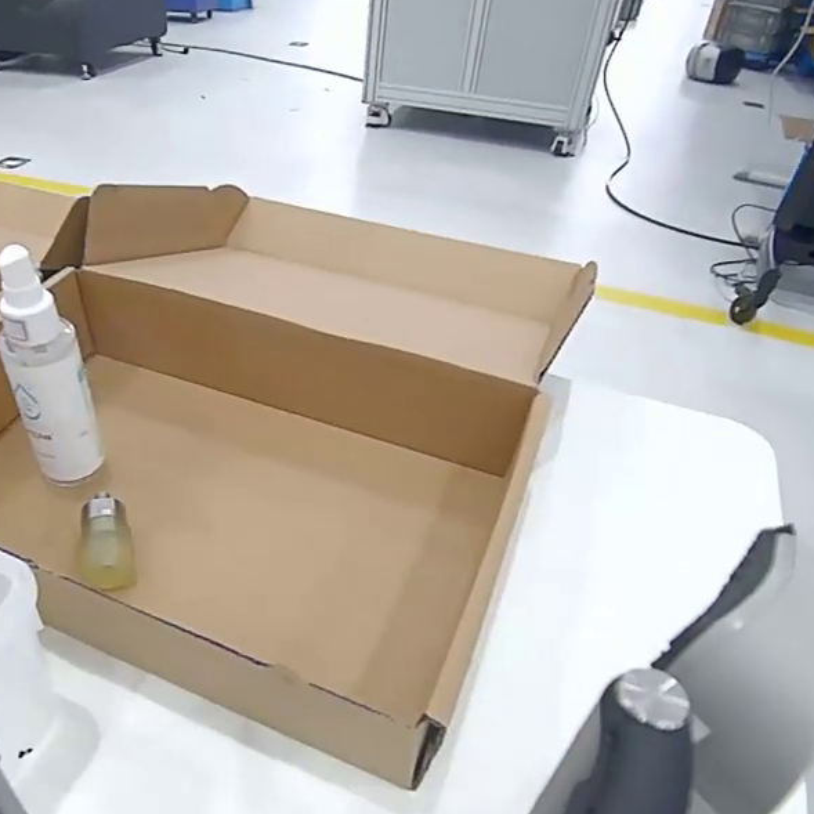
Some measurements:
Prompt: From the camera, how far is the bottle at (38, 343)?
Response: 32.8 centimeters.

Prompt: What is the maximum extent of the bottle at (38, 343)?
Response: 13.4 centimeters.

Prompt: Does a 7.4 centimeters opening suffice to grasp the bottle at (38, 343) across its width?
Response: Yes.

